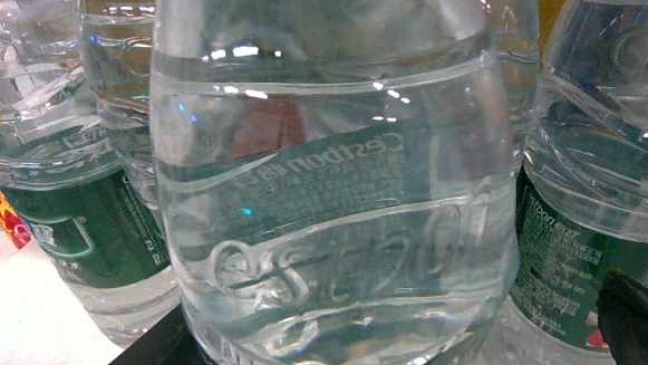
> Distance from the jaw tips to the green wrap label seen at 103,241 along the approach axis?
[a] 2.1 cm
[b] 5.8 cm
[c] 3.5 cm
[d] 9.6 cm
[b] 5.8 cm
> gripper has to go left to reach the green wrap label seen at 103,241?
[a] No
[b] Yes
[b] Yes
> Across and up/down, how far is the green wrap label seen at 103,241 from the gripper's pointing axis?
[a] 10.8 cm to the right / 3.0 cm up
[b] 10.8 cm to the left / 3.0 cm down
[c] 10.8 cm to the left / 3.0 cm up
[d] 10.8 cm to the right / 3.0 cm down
[b] 10.8 cm to the left / 3.0 cm down
